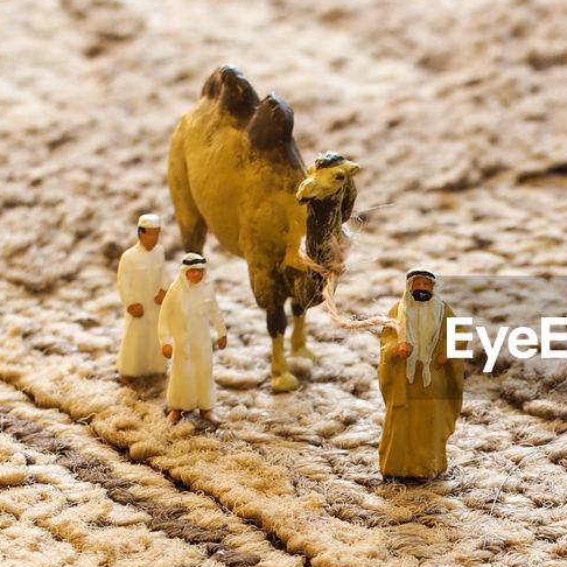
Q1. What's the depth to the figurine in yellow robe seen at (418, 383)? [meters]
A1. Looks like 0.265 m.

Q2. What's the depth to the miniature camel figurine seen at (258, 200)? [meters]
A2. Looks like 0.275 m.

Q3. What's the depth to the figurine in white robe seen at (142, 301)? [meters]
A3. Looks like 0.280 m.

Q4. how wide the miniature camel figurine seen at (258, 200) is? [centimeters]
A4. My estimate is 1.9 cm.

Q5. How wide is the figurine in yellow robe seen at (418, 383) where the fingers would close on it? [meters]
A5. Close to 0.008 m.

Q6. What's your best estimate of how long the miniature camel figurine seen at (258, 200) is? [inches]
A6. Looks like 1.2 in.

